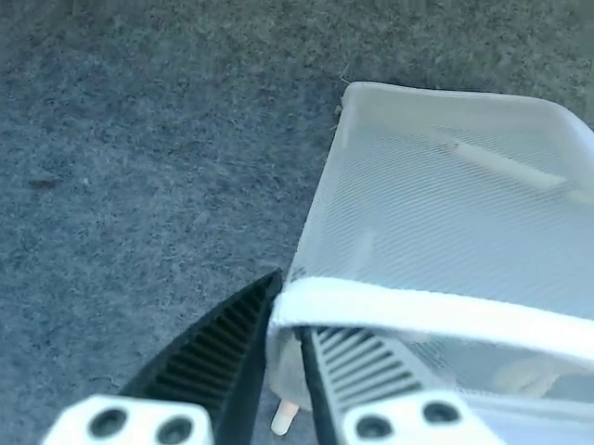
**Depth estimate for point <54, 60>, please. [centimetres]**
29.0

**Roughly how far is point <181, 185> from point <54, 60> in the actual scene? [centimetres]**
12.5

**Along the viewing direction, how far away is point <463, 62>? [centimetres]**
28.2

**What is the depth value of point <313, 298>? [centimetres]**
11.1

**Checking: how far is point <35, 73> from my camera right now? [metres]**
0.290

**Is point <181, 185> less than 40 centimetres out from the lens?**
yes

